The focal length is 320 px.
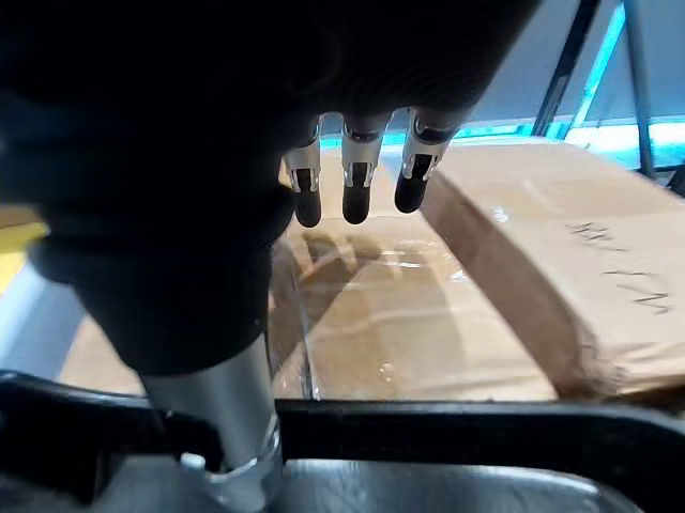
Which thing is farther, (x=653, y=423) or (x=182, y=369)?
(x=653, y=423)

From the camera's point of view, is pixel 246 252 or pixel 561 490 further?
pixel 561 490

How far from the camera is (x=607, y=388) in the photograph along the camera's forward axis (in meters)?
0.136

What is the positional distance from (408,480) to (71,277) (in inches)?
5.49

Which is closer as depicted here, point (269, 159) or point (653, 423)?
point (269, 159)

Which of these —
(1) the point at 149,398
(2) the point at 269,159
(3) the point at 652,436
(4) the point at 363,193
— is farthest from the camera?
(4) the point at 363,193

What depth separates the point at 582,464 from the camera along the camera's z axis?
13.0 centimetres

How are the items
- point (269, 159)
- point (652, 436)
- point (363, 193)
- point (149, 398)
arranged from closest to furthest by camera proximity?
point (269, 159), point (149, 398), point (652, 436), point (363, 193)

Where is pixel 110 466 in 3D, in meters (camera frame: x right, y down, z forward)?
(-0.098, 0.087, 0.141)

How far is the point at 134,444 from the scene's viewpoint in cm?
14.0

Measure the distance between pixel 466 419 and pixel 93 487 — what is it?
159 mm

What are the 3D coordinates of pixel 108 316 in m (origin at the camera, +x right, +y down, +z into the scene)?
(-0.044, 0.010, 0.063)

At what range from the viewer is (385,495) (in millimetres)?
131

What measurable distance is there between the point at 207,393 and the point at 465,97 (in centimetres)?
9.0

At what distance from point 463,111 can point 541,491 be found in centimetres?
14.9

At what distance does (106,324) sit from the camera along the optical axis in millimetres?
65

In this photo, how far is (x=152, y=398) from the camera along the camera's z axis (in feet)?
0.250

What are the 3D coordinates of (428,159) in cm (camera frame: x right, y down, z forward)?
(4.3, -4.9, 14.8)

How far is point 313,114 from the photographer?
6.0cm

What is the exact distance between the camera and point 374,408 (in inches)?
4.64

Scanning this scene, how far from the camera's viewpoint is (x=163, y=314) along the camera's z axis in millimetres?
63

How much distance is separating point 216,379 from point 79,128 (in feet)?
0.178

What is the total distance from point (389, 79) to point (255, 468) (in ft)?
0.337
